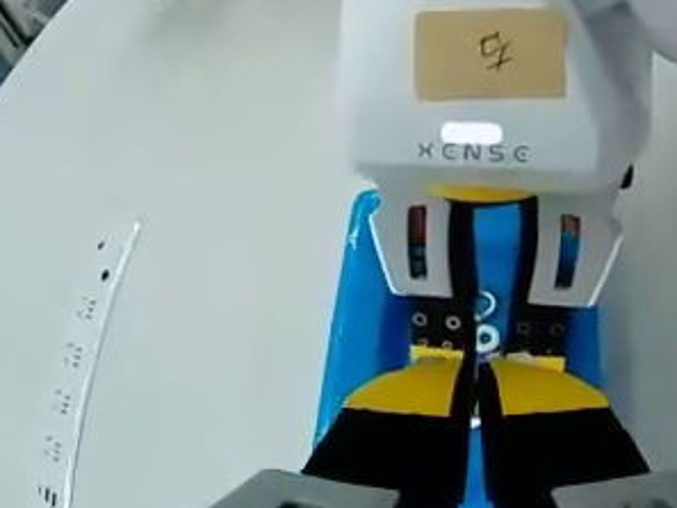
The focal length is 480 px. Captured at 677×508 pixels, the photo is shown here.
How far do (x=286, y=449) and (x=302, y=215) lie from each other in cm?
15.7

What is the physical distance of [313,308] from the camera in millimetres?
299

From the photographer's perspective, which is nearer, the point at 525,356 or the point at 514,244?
the point at 525,356

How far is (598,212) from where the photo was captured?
0.134 m

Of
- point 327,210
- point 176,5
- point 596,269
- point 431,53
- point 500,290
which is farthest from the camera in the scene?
point 176,5

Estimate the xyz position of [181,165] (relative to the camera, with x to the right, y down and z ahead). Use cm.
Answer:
(-14.1, -7.0, 40.7)

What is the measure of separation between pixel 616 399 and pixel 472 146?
202 millimetres

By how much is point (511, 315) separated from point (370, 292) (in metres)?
0.106

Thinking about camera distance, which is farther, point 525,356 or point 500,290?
point 500,290

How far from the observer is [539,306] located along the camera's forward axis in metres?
0.155

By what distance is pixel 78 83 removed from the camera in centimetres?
58.0

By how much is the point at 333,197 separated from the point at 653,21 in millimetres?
280

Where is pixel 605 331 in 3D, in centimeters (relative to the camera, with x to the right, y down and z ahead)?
(13.7, 4.7, 22.7)

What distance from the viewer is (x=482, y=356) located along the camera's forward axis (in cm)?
24.3

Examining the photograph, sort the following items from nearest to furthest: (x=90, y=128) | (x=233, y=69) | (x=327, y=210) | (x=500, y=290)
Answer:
(x=500, y=290) < (x=327, y=210) < (x=233, y=69) < (x=90, y=128)

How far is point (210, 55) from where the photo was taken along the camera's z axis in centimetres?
48.1

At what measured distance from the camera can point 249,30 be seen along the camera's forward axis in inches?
18.86

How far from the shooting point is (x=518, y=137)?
0.070 m

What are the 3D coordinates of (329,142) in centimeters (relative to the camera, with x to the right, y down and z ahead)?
(-0.8, -8.3, 35.8)

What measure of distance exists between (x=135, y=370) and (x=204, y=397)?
6.7 centimetres

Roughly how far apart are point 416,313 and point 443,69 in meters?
0.116

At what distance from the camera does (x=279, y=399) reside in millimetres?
279

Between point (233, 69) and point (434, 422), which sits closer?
point (434, 422)
